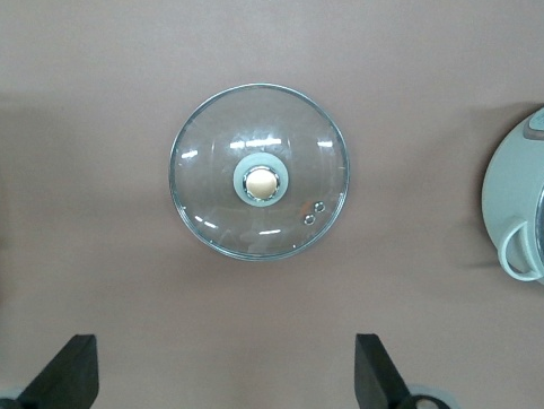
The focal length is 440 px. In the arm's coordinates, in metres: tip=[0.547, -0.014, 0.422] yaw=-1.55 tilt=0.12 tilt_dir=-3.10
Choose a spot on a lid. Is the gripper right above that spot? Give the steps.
Lid: pixel (260, 165)
Spot straight below the gripper: (246, 162)
Offset right in the picture ≈ 0.017 m
Offset up in the picture ≈ -0.002 m
Picture right, in the arm's axes = (cos(yaw), sin(yaw)) = (cos(-1.55), sin(-1.55)) = (0.021, -1.000)
Picture up, in the arm's axes = (-sin(yaw), cos(yaw)) = (1.000, 0.021)
Move = offset right × picture right + offset up × picture up = 0.017 × (0.021, -1.000) + (-0.002) × (1.000, 0.021) = (-0.002, -0.017) m
Target = tip + move = (0.547, -0.014) + (-0.002, -0.017) = (0.545, -0.031) m
Length of the move = √((-0.002)² + (-0.017)²) = 0.017 m
Lined up (within 0.02 m)? 0.017 < 0.02, so yes
